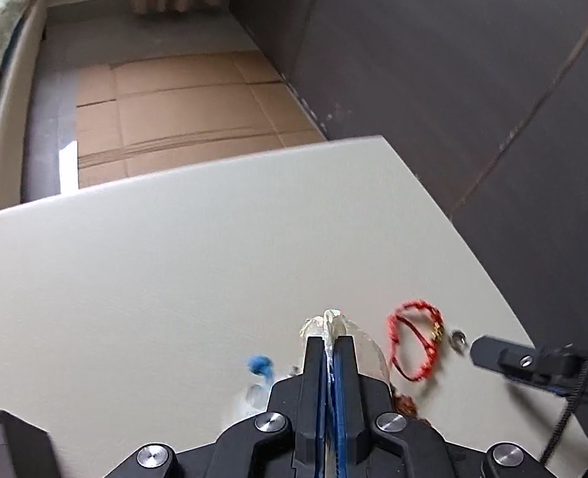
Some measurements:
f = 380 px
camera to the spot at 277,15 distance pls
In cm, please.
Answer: 115.7 centimeters
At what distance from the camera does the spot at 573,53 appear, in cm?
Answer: 41.3 centimeters
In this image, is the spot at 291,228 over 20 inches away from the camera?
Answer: no
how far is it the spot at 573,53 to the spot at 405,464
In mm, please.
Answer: 633 millimeters
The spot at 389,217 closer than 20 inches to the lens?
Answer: yes
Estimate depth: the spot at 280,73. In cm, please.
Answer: 123.4 centimeters
